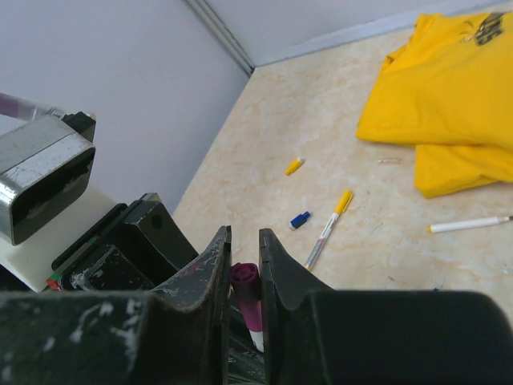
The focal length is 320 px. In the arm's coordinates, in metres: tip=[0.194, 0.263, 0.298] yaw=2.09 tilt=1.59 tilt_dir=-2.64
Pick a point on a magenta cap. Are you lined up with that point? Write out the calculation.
Magenta cap: at (244, 277)
Spot straight below the gripper: (415, 360)
Offset right in the image: about 0.003 m
Offset up in the image: about -0.023 m (measured in the arm's xy plane; from this camera angle, the point appears above the landing spot)
Image right, in the arm's axes = (cos(yaw), sin(yaw)) = (cos(2.09), sin(2.09)) = (-0.496, 0.868)
Image up, in the arm's axes = (-sin(yaw), cos(yaw)) = (-0.868, -0.496)
Move = offset right * image right + offset up * image up = 0.003 * (-0.496, 0.868) + (-0.023) * (-0.868, -0.496) = (0.018, 0.014) m
Target = tip + move = (0.194, 0.263) + (0.018, 0.014) = (0.212, 0.277) m
Distance to move = sqrt(0.018^2 + 0.014^2) = 0.023 m
Lined up (within 0.02 m)? 0.023 >= 0.02, so no
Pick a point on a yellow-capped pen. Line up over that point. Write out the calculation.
Yellow-capped pen: at (331, 222)
Spot straight below the gripper: (415, 360)
Offset right in the image: about -0.055 m
Offset up in the image: about 0.195 m
Image right, in the arm's axes = (cos(yaw), sin(yaw)) = (cos(2.09), sin(2.09)) = (-0.496, 0.868)
Image up, in the arm's axes = (-sin(yaw), cos(yaw)) = (-0.868, -0.496)
Move = offset right * image right + offset up * image up = -0.055 * (-0.496, 0.868) + 0.195 * (-0.868, -0.496) = (-0.142, -0.144) m
Target = tip + move = (0.194, 0.263) + (-0.142, -0.144) = (0.052, 0.119) m
Distance to move = sqrt((-0.142)^2 + (-0.144)^2) = 0.202 m
Already lined up (within 0.02 m)? 0.202 >= 0.02, so no
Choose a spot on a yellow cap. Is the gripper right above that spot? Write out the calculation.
Yellow cap: at (294, 166)
Spot straight below the gripper: (415, 360)
Offset right in the image: about -0.102 m
Offset up in the image: about 0.339 m
Image right, in the arm's axes = (cos(yaw), sin(yaw)) = (cos(2.09), sin(2.09)) = (-0.496, 0.868)
Image up, in the arm's axes = (-sin(yaw), cos(yaw)) = (-0.868, -0.496)
Move = offset right * image right + offset up * image up = -0.102 * (-0.496, 0.868) + 0.339 * (-0.868, -0.496) = (-0.244, -0.257) m
Target = tip + move = (0.194, 0.263) + (-0.244, -0.257) = (-0.050, 0.006) m
Distance to move = sqrt((-0.244)^2 + (-0.257)^2) = 0.354 m
Lined up (within 0.02 m)? 0.354 >= 0.02, so no
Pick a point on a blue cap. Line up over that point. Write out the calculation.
Blue cap: at (300, 219)
Spot straight below the gripper: (415, 360)
Offset right in the image: about -0.104 m
Offset up in the image: about 0.221 m
Image right, in the arm's axes = (cos(yaw), sin(yaw)) = (cos(2.09), sin(2.09)) = (-0.496, 0.868)
Image up, in the arm's axes = (-sin(yaw), cos(yaw)) = (-0.868, -0.496)
Move = offset right * image right + offset up * image up = -0.104 * (-0.496, 0.868) + 0.221 * (-0.868, -0.496) = (-0.140, -0.200) m
Target = tip + move = (0.194, 0.263) + (-0.140, -0.200) = (0.054, 0.063) m
Distance to move = sqrt((-0.140)^2 + (-0.200)^2) = 0.244 m
Already lined up (within 0.02 m)? 0.244 >= 0.02, so no
